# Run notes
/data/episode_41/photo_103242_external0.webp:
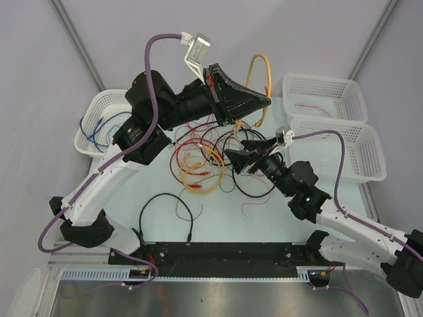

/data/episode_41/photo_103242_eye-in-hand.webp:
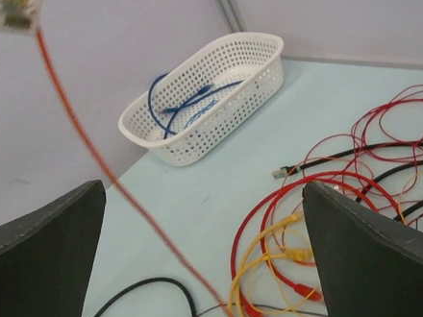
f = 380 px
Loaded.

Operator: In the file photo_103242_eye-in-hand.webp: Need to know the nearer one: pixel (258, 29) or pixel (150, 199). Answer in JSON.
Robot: {"result": "pixel (150, 199)"}
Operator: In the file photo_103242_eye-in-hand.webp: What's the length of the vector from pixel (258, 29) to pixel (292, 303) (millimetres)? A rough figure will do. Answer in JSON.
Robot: {"result_mm": 651}
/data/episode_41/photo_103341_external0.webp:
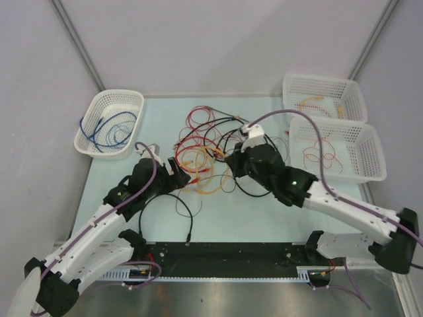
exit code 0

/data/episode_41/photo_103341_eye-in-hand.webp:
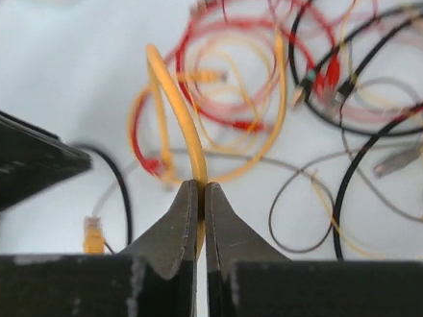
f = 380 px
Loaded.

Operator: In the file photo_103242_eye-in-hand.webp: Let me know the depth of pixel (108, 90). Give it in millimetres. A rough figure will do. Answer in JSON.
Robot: {"result_mm": 777}
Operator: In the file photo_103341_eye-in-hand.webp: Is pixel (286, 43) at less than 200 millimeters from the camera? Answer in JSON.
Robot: {"result": false}
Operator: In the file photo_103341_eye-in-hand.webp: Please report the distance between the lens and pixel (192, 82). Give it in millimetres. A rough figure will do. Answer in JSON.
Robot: {"result_mm": 449}
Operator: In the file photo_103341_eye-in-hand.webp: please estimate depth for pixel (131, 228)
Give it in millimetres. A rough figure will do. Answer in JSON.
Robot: {"result_mm": 420}
